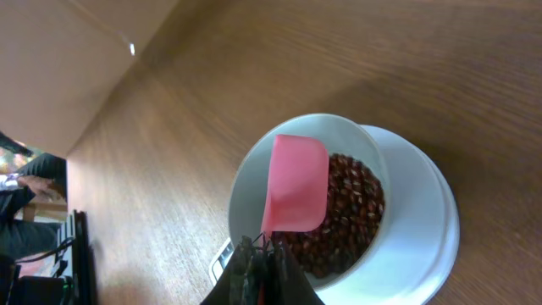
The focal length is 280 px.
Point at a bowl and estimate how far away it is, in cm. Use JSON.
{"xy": [347, 140], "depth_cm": 19.6}
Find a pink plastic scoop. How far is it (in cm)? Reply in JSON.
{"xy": [296, 200], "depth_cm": 11.0}
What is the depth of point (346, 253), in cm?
18.3
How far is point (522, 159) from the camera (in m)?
0.187
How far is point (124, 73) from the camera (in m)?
0.817
